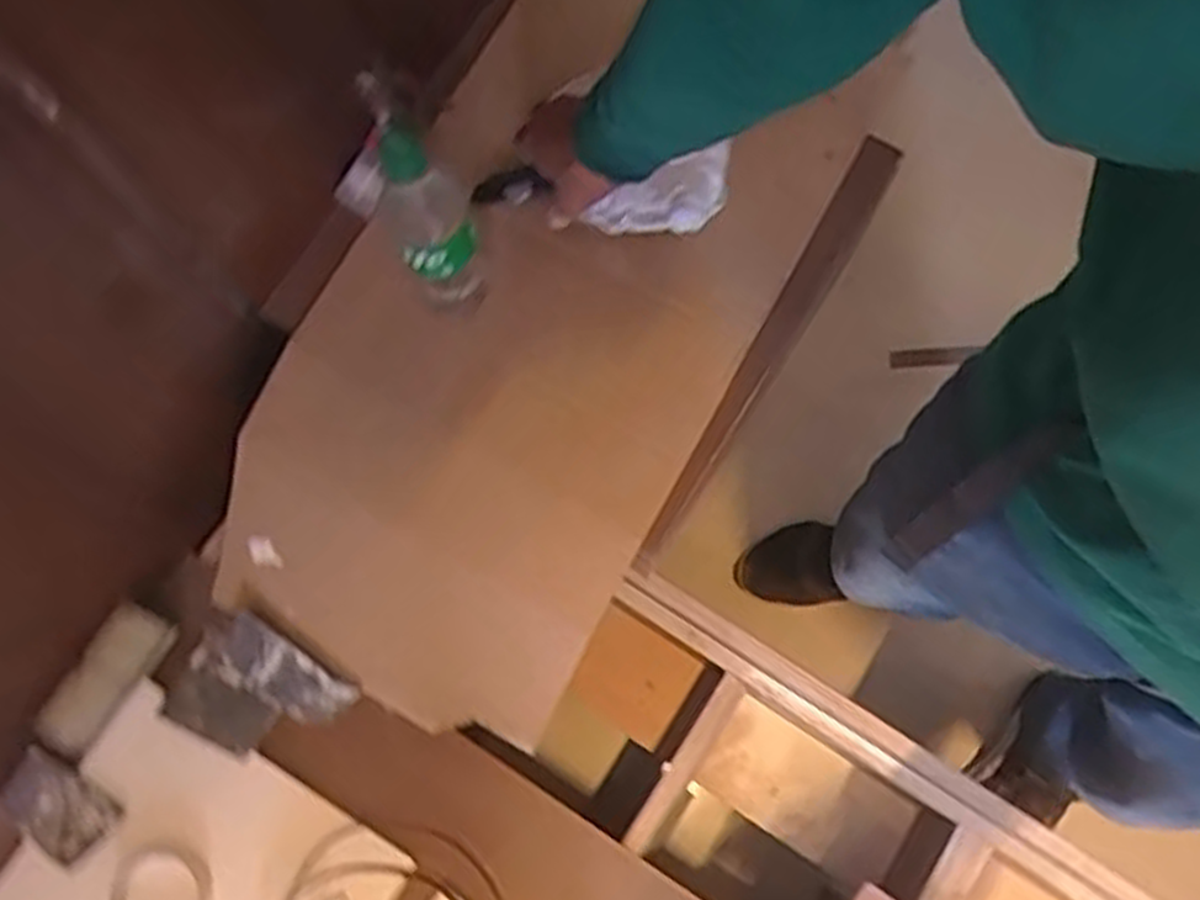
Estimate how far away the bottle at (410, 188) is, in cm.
70.0
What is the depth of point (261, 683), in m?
0.926
